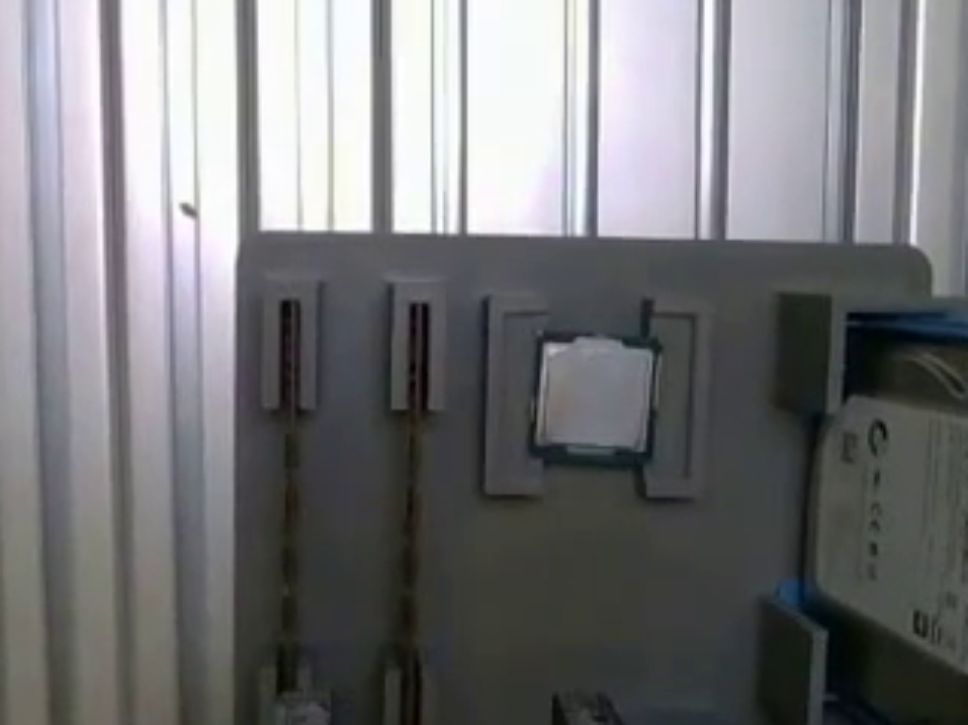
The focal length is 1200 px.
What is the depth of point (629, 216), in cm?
35.8
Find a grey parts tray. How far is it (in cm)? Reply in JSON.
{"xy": [614, 574], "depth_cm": 36.3}
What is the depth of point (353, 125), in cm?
35.5
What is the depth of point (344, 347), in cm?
35.2
